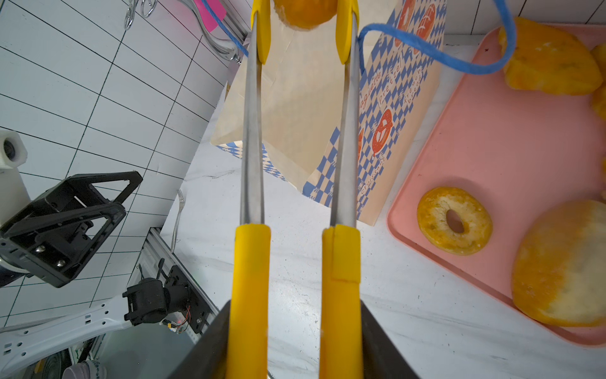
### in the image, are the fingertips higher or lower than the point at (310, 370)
The fingertips are higher in the image.

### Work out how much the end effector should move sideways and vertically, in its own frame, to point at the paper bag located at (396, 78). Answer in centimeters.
Move 11.2cm right and 8.6cm up.

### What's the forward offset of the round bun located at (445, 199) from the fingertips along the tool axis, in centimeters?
Approximately 22.1cm.

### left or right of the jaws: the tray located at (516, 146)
Confirmed: right.

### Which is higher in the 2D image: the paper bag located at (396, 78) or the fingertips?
The paper bag located at (396, 78) is higher in the 2D image.

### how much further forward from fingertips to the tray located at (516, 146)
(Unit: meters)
That'd be 0.252m.

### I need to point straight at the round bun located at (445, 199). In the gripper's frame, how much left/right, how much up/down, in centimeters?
Go 22.7cm right and 6.8cm down.

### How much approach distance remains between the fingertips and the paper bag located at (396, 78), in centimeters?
That'd be 20.4cm.

